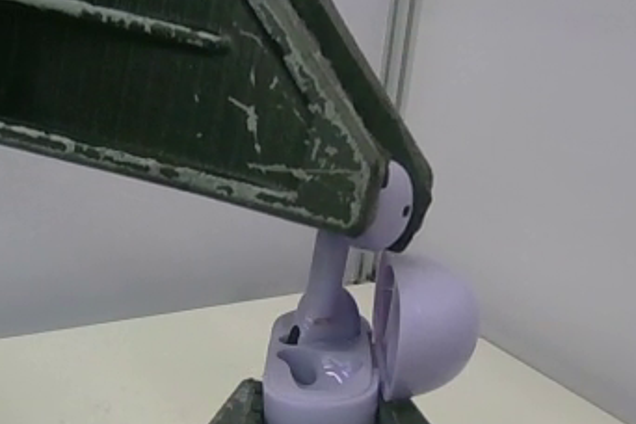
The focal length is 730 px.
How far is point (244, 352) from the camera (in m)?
0.758
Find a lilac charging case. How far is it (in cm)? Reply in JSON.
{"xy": [324, 389], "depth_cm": 12.3}
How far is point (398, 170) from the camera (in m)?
0.123
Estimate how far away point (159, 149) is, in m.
0.119
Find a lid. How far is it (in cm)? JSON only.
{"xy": [424, 307], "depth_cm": 12.1}
